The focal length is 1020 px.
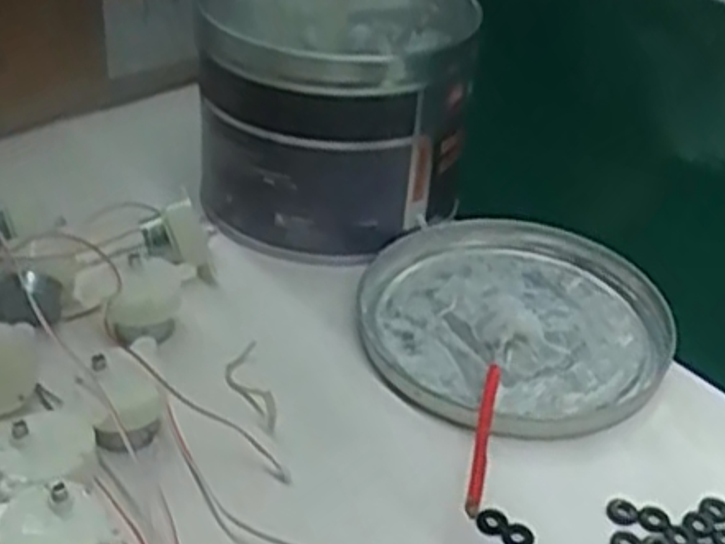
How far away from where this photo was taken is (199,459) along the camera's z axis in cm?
36.7

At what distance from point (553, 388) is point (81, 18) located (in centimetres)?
35.9

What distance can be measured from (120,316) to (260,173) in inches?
3.89

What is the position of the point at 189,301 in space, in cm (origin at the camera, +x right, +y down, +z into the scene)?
(-7.2, 1.2, 42.2)

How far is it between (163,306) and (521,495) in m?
0.156

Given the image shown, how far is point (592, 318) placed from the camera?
0.446m

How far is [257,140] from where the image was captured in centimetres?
44.7

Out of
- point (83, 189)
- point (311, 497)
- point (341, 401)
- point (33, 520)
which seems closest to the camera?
point (33, 520)

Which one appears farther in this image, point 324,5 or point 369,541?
point 324,5

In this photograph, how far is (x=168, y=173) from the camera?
1.977 feet

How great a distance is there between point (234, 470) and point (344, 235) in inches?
5.25

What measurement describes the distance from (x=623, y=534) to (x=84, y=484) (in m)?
0.180

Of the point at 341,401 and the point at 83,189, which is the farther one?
the point at 83,189

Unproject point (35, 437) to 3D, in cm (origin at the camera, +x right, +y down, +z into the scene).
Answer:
(-10.5, 5.3, 32.8)

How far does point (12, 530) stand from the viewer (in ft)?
0.996

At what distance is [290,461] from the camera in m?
0.367

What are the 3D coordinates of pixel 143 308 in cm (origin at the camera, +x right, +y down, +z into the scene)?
(-8.6, 1.4, 39.8)

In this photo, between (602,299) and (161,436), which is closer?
(161,436)

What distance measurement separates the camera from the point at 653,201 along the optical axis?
5.574ft

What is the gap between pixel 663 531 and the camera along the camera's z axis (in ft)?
1.150

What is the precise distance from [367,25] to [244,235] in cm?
13.3

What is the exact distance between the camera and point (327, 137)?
1.488 feet

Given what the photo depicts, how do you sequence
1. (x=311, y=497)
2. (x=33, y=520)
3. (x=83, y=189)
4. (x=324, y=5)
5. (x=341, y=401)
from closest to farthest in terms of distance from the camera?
(x=33, y=520)
(x=311, y=497)
(x=341, y=401)
(x=324, y=5)
(x=83, y=189)
